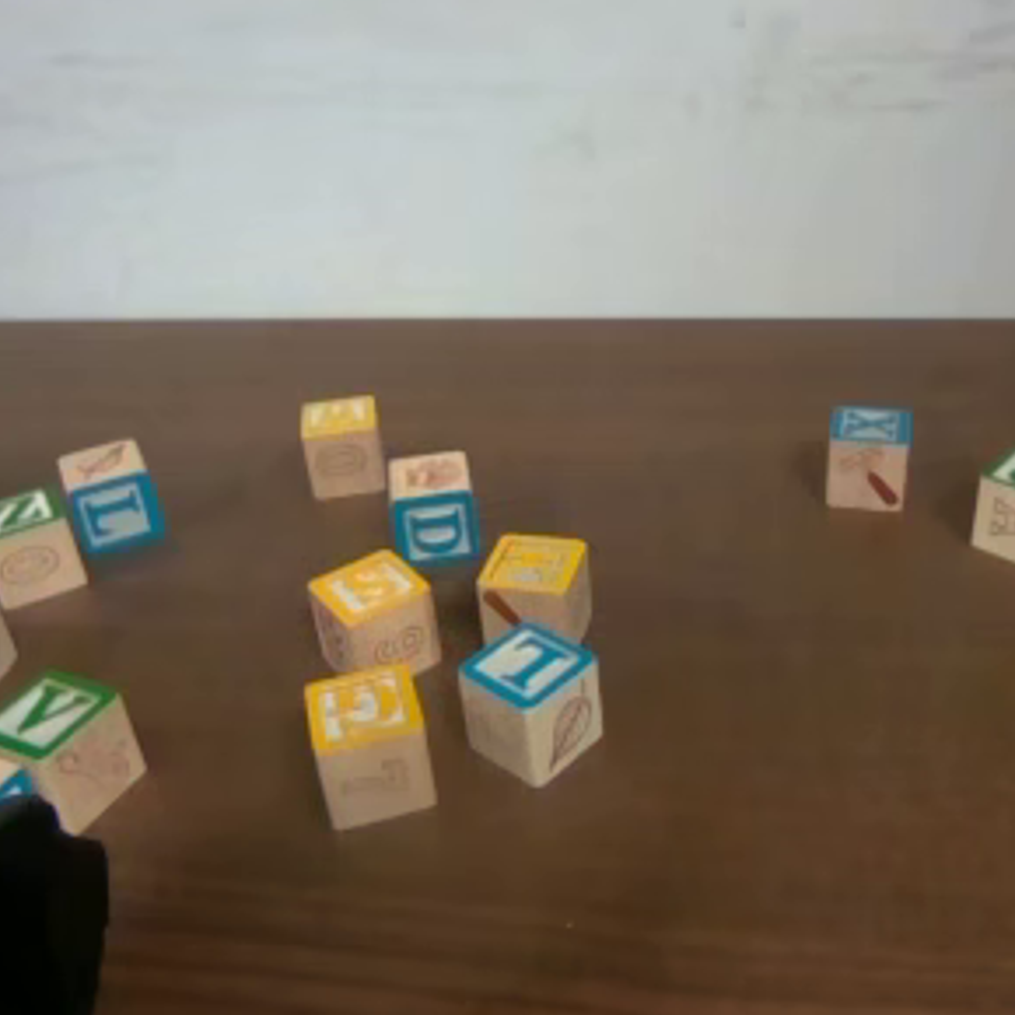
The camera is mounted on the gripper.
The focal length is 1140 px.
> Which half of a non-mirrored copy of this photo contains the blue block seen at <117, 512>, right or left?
left
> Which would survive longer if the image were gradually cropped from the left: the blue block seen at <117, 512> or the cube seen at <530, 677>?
the cube
